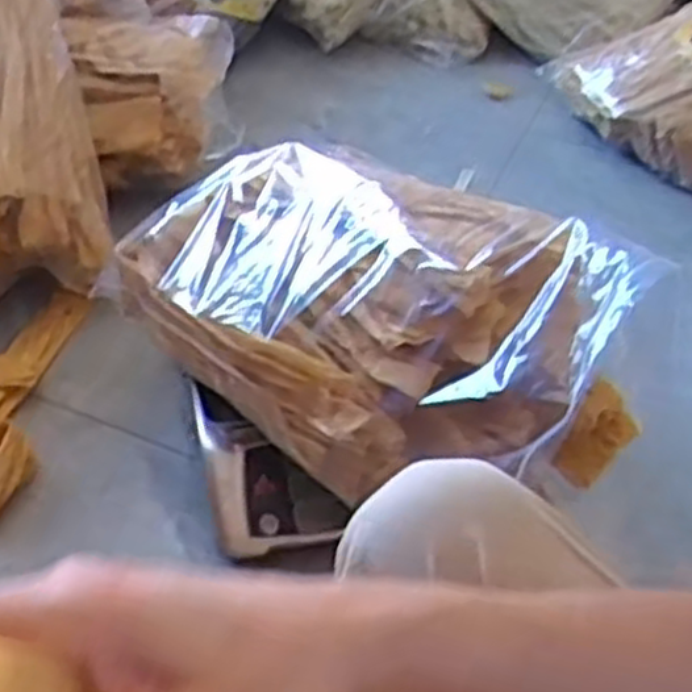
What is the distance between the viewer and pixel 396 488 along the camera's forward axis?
1.766 feet

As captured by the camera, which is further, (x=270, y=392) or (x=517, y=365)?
(x=270, y=392)

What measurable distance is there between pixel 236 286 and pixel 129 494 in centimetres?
29.7

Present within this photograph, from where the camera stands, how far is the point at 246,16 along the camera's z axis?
157.0cm

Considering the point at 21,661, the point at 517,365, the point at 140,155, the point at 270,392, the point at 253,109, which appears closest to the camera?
the point at 21,661

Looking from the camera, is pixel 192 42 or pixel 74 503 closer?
pixel 74 503

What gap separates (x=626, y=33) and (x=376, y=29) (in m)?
0.405

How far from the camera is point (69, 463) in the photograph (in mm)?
1071

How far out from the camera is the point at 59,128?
113.6 centimetres

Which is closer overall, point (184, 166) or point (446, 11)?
point (184, 166)

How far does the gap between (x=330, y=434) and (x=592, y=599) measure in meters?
0.456

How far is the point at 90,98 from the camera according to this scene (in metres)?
1.253

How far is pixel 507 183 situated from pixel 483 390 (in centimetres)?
75.0

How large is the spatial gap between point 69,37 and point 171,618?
1128 millimetres

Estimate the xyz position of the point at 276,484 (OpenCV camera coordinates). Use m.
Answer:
(-0.065, 0.132, 0.964)

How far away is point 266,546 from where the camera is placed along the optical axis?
0.950 m

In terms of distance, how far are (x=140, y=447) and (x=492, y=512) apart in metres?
0.647

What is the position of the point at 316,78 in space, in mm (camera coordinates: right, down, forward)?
(-47, -427, 1588)

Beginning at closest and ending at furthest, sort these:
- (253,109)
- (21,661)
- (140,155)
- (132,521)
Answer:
(21,661)
(132,521)
(140,155)
(253,109)

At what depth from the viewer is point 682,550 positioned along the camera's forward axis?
1007 mm

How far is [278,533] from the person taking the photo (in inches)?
37.60

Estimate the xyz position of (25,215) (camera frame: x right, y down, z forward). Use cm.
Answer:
(-34.4, -14.1, 108.8)

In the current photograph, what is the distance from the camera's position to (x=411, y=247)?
0.791 meters
